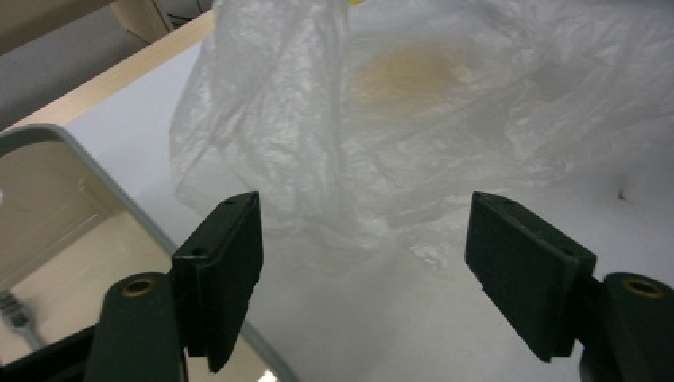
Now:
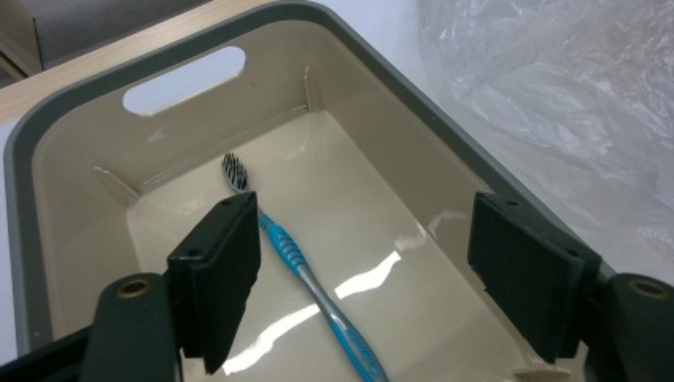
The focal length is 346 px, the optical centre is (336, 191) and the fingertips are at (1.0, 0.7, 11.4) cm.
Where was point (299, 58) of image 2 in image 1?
[66, 173]
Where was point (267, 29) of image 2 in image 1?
[11, 156]
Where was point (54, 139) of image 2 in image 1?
out of view
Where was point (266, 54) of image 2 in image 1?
[26, 180]
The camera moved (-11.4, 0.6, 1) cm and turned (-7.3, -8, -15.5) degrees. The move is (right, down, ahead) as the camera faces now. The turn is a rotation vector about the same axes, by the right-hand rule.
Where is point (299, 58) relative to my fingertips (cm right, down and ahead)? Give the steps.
Match in image 1: (66, 173)
Lens distortion: small
With the camera's turn undone = (66, 173) rotated by (7.3, 8, 15.5) degrees = (149, 71)
Parallax in x = 149 - 299 = -150 px
Pixels from centre = 149 - 336 = -187 px
Depth = (focal length × move right - pixels from centre × move ahead) / parallax = (346 × (-11.4) - (-187) × 1) / (-150) = (-3944.4 - (-187)) / (-150) = -3757.4 / (-150) = 25.0 cm
Right of the camera = (x - centre x) × depth / focal length = (299 - 336) × 25.0 / 346 = -2.7 cm
Down from the camera = (y - centre y) × depth / focal length = (58 - 191) × 25.0 / 346 = -9.6 cm
Offset = (right, down, depth) - fingertips = (-2.7, -9.6, 25.0) - (1.0, 0.7, 11.4) = (-3.7, -10.3, 13.6) cm
Between the fingers? no
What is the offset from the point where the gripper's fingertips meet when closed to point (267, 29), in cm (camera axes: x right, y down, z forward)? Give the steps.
Match in image 1: (11, 156)
Lens distortion: small
With the camera's turn undone = (11, 156) rotated by (7.3, 8, 15.5) degrees = (107, 43)
Parallax in x = 107 - 267 = -160 px
Pixels from centre = 107 - 336 = -229 px
Depth = (focal length × move right - pixels from centre × move ahead) / parallax = (346 × (-11.4) - (-229) × 1) / (-160) = (-3944.4 - (-229)) / (-160) = -3715.4 / (-160) = 23.2 cm
Right of the camera = (x - centre x) × depth / focal length = (267 - 336) × 23.2 / 346 = -4.6 cm
Down from the camera = (y - centre y) × depth / focal length = (29 - 191) × 23.2 / 346 = -10.9 cm
Offset = (right, down, depth) - fingertips = (-4.6, -10.9, 23.2) - (1.0, 0.7, 11.4) = (-5.6, -11.6, 11.8) cm
Between the fingers? no
